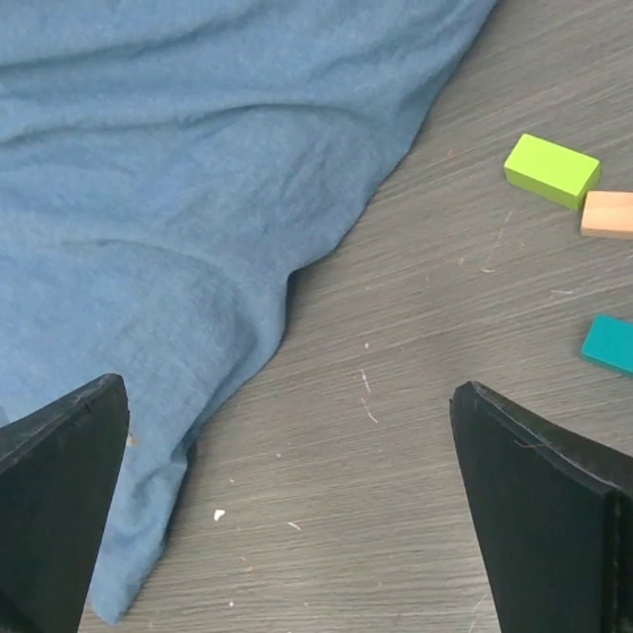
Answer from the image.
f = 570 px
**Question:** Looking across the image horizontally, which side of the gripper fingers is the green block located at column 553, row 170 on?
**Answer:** right

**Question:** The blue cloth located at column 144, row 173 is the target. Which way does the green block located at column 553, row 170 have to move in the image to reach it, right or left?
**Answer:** left

